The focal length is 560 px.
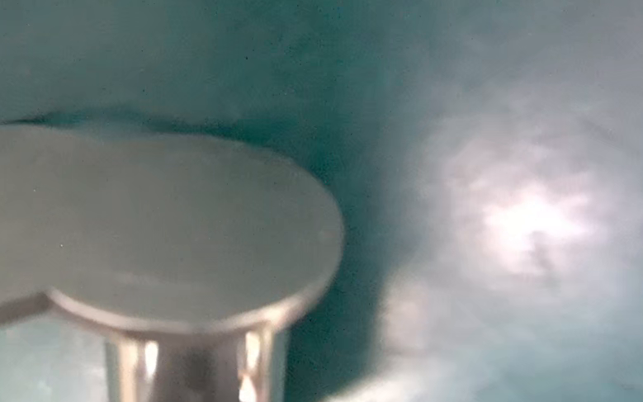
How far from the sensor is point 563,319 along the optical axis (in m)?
0.09

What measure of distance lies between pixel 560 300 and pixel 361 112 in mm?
39

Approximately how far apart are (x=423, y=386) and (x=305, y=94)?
0.163 feet

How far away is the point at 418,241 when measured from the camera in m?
0.09

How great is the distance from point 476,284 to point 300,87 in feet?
0.12

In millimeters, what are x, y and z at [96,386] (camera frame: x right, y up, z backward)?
(-40, -31, -95)

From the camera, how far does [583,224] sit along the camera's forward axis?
0.09 metres

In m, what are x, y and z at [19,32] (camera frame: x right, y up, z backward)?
(-0.041, 0.021, -0.067)

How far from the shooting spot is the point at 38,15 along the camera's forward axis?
0.07 metres

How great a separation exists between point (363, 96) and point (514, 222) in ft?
0.09

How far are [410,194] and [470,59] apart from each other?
0.060ft

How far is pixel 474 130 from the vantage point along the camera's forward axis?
79 millimetres

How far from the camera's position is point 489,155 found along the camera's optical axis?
0.266 feet

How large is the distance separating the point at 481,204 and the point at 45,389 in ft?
0.26

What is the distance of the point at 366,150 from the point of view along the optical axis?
0.08 meters

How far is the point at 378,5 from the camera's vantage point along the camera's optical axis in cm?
7.0

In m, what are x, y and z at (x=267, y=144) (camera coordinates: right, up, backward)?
(-0.008, 0.007, -0.078)

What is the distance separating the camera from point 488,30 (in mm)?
73
